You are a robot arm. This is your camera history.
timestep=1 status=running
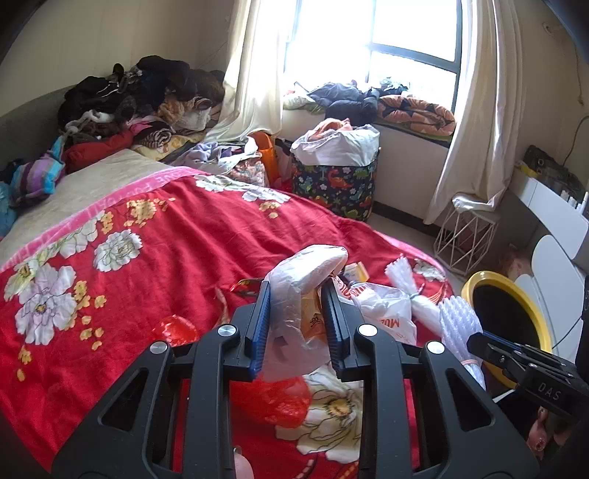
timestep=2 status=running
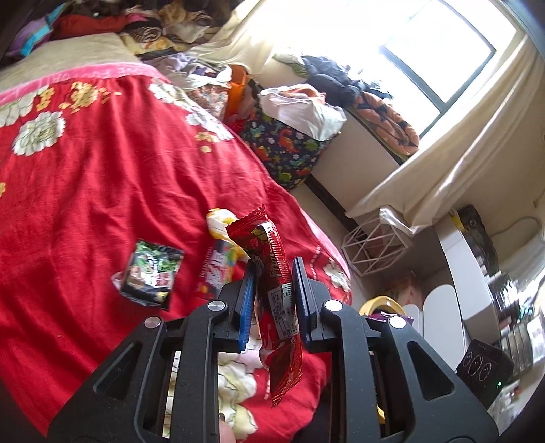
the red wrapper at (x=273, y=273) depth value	4 inches
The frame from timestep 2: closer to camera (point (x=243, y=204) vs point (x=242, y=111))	point (x=243, y=204)
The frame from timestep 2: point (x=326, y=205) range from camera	63 inches
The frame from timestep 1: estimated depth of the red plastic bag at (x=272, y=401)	6 inches
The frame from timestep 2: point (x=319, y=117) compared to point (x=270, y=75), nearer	point (x=319, y=117)
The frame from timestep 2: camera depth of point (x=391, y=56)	53 inches
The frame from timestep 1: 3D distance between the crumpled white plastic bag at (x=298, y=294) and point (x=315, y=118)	67 inches
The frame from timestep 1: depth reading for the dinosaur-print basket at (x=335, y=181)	46 inches
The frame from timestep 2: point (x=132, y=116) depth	11 inches
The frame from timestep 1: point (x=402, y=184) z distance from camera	55 inches
